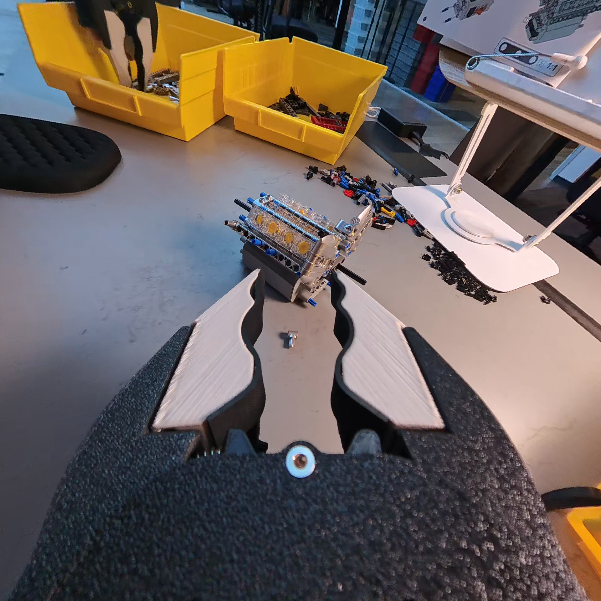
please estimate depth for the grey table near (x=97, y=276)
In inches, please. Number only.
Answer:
8.6
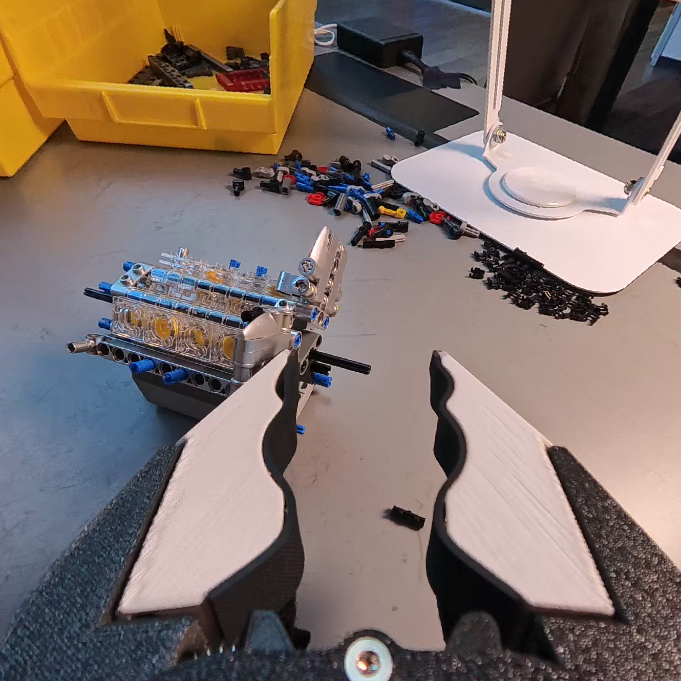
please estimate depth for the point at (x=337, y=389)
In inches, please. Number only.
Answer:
9.1
